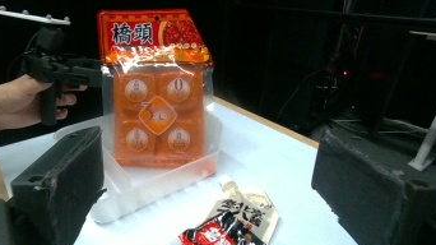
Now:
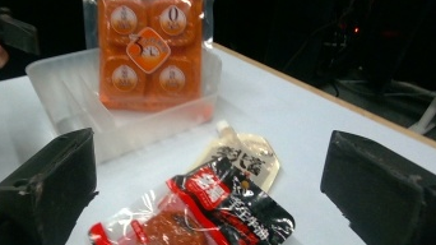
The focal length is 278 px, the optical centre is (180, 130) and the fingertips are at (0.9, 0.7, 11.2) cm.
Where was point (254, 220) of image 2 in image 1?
out of view
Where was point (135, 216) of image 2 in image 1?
out of view
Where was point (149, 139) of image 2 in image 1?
[160, 194]
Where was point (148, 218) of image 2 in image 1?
out of view
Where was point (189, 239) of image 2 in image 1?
out of view
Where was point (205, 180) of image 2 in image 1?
[213, 233]
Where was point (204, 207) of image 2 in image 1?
out of view
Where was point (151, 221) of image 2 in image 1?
out of view
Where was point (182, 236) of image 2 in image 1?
out of view
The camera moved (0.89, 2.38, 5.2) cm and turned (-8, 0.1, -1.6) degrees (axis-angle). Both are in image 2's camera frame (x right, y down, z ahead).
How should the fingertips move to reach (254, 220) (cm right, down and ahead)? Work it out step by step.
Same point in image 1: out of view, so can't triangulate
Depth by eye ≈ 24.7 cm
Right of the camera = (x − centre x) × depth / focal length = (254 − 180) × 24.7 / 278 = 6.6 cm
Down from the camera = (y − centre y) × depth / focal length = (220 − 130) × 24.7 / 278 = 8.0 cm
Offset = (right, down, depth) − fingertips = (6.6, 8.0, 24.7) − (0.9, 0.7, 11.2) = (5.7, 7.3, 13.5) cm
Between the fingers? no
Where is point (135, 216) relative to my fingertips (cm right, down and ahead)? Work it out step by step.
Same point in image 1: out of view, so can't triangulate
Depth by eye ≈ 26.7 cm
Right of the camera = (x − centre x) × depth / focal length = (135 − 180) × 26.7 / 278 = -4.3 cm
Down from the camera = (y − centre y) × depth / focal length = (216 − 130) × 26.7 / 278 = 8.3 cm
Offset = (right, down, depth) − fingertips = (-4.3, 8.3, 26.7) − (0.9, 0.7, 11.2) = (-5.2, 7.6, 15.5) cm
Between the fingers? no
